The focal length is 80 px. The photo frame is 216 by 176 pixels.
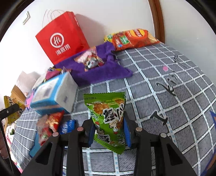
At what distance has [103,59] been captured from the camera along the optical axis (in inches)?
11.06

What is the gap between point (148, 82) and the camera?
0.162 metres

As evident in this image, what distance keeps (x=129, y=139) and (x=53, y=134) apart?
0.075 metres

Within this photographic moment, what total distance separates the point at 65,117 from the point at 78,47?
345mm

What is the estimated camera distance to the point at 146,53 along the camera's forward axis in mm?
245

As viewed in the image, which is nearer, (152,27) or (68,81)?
(68,81)

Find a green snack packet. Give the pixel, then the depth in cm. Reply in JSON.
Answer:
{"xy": [108, 112], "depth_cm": 8.8}

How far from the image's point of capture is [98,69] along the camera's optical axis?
191 millimetres

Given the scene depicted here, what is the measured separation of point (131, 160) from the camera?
8.2 centimetres

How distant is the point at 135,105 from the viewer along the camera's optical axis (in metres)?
0.140

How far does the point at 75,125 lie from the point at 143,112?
0.129 m

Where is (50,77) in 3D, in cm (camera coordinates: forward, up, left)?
(24.1, 5.4, 21.6)

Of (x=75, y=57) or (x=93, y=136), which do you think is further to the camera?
(x=75, y=57)

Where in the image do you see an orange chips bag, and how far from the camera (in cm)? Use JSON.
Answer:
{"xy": [133, 38], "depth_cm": 27.2}

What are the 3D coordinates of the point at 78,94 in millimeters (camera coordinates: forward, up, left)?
(207, -6, 83)

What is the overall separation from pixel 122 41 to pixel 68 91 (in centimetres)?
26.7

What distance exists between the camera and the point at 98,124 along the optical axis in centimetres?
8.7

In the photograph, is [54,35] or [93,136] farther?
[54,35]

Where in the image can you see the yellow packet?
(14, 117)

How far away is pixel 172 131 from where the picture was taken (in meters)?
0.087
